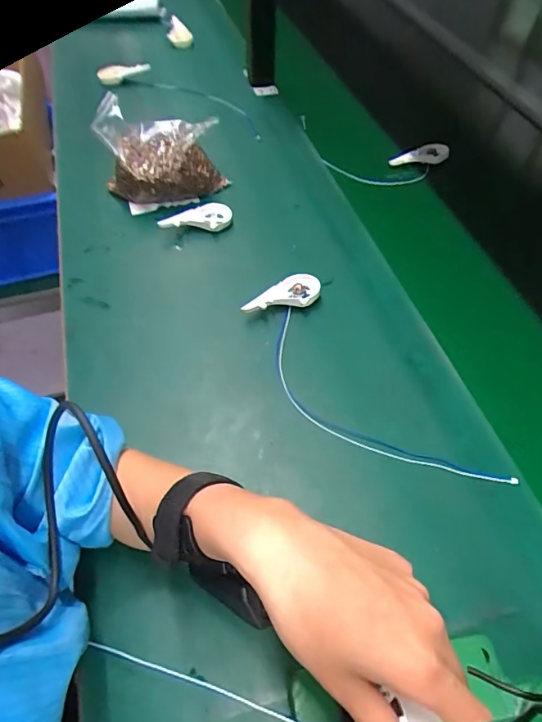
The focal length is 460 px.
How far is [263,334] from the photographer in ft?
1.67

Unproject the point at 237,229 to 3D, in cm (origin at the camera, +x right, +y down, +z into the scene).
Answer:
(-4.6, -17.9, 62.1)

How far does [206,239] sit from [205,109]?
0.39 meters

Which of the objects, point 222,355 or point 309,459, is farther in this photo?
point 222,355

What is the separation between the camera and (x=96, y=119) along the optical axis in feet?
2.10

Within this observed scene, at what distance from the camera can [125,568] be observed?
0.36m

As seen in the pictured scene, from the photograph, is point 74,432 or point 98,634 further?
point 98,634

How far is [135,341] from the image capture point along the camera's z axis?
20.11 inches

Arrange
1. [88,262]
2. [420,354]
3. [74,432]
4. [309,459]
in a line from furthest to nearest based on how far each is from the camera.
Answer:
[88,262]
[420,354]
[309,459]
[74,432]

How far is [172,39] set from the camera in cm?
108.7

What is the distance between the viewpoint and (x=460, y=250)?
34.40 inches

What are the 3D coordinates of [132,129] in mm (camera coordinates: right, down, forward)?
(-202, -337, 667)

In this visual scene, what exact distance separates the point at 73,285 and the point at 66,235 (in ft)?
0.33

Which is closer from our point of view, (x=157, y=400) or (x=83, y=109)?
(x=157, y=400)

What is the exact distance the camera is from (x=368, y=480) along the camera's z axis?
0.41 metres

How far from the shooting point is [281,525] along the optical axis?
220mm

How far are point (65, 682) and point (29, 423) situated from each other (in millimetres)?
141

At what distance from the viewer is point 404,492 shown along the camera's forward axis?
0.41m

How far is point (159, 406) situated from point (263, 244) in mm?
257

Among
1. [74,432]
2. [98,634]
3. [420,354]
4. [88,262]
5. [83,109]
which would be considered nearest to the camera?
[74,432]

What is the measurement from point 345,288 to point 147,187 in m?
0.31

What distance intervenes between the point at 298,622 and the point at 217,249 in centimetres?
49.4

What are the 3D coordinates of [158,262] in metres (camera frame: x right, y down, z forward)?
(-0.146, -0.128, 0.591)
